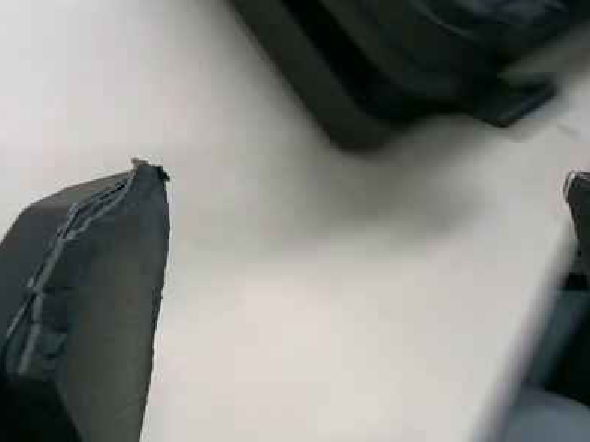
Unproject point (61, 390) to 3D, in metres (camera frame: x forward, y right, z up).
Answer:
(0.058, -0.023, -0.017)

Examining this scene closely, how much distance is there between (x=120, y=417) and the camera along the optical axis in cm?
7.2

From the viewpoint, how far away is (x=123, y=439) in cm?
7.3

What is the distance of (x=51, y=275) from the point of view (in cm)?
6.3

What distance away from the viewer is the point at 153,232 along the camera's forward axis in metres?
0.092

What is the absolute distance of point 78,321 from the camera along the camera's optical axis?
0.063m

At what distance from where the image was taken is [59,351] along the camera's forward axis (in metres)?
0.059

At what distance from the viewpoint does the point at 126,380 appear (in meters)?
0.075

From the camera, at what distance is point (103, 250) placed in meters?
0.070

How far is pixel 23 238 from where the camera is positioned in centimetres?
6.8

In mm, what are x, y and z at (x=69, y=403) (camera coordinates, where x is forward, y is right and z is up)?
(59, -23, -18)
